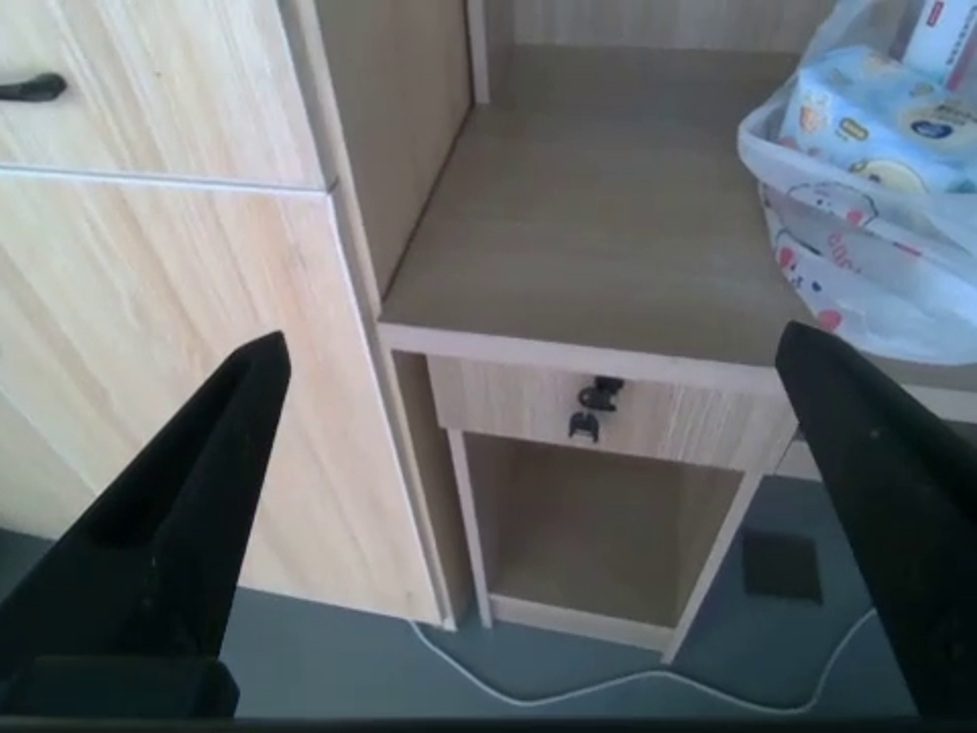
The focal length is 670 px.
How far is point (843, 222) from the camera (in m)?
0.412
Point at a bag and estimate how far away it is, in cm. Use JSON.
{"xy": [953, 277], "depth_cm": 34.5}
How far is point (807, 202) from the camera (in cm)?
44.7
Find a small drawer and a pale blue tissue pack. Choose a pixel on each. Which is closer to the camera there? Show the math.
Small drawer: at (682, 424), depth ≈ 47.8 cm
Pale blue tissue pack: at (890, 123), depth ≈ 39.3 cm
Compare the depths: 39.3 < 47.8
Closer to the camera: pale blue tissue pack
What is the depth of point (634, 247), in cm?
48.8
